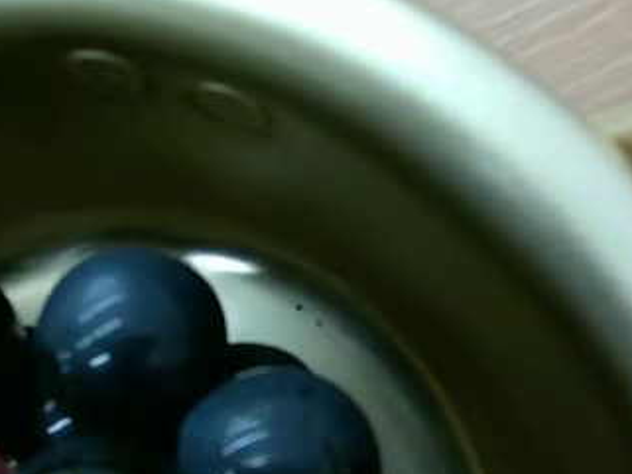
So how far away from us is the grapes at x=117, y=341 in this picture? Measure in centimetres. around 8.4 centimeters
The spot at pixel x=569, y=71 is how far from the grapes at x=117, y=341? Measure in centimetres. around 9.9 centimeters
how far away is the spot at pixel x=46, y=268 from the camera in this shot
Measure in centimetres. around 13.2 centimeters
